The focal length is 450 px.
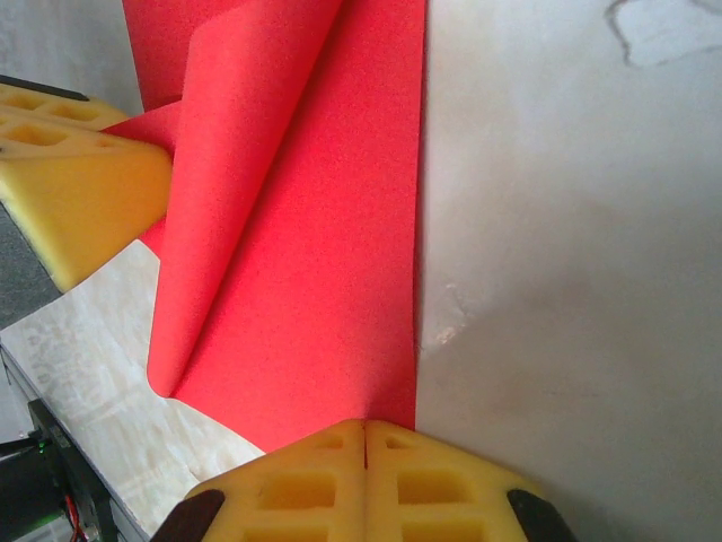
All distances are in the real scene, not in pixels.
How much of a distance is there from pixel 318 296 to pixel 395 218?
1.04 inches

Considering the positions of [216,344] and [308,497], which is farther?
[216,344]

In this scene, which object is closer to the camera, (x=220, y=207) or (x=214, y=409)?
(x=220, y=207)

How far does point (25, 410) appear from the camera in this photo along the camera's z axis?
21.13 inches

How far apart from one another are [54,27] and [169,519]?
0.193m

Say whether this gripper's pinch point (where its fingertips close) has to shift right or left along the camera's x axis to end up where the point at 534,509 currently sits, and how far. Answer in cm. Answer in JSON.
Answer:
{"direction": "right", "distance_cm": 2.3}

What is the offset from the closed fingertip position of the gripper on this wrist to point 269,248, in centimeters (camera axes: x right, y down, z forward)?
(-2.1, -4.1, 0.4)

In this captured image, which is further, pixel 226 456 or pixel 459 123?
pixel 226 456

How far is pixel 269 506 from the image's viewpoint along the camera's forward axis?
0.066 m

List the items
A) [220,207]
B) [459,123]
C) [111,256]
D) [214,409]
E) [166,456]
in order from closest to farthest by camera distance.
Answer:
[459,123], [220,207], [111,256], [214,409], [166,456]

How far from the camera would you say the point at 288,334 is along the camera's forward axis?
10.2 centimetres

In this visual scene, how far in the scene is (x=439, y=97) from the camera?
6.5cm

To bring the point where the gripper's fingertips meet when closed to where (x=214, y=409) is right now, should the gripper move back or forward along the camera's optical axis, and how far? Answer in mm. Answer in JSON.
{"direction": "forward", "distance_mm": 45}

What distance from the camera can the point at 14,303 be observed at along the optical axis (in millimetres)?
107

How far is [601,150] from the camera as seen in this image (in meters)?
0.052

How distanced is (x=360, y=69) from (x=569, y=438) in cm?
6.4

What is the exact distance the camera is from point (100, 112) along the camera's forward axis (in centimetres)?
12.2

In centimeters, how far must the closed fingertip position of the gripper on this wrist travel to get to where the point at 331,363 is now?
1.8

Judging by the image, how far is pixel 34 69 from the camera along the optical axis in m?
0.199

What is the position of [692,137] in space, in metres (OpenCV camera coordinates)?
(0.035, -0.015, 0.046)

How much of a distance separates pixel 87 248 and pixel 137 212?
14 millimetres

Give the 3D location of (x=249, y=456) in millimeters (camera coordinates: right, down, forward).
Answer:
(-34, 56, 137)

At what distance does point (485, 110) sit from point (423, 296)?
31mm

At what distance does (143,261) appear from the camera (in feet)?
0.524

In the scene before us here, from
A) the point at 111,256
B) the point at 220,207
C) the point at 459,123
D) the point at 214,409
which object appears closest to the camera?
the point at 459,123

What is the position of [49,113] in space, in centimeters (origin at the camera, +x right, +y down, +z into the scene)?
(-8.1, -4.2, 11.4)

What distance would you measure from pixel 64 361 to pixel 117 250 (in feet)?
0.823
